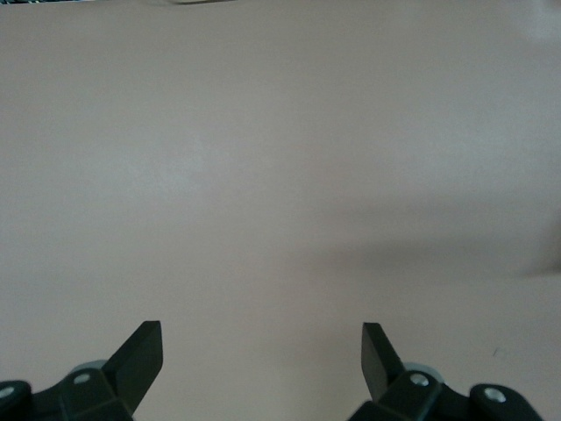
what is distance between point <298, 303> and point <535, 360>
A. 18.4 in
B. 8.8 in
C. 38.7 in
A. 18.4 in
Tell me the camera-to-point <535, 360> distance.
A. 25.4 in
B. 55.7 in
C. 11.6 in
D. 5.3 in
A. 25.4 in
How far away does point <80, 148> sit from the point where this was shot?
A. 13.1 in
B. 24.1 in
B. 24.1 in
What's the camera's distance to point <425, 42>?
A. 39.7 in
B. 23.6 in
B. 23.6 in
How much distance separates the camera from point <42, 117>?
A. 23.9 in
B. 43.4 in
A. 23.9 in
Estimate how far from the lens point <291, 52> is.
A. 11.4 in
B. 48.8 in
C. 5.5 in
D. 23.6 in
D. 23.6 in
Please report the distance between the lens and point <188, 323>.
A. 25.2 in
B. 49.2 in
A. 25.2 in
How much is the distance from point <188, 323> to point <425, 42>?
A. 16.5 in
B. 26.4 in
B. 26.4 in
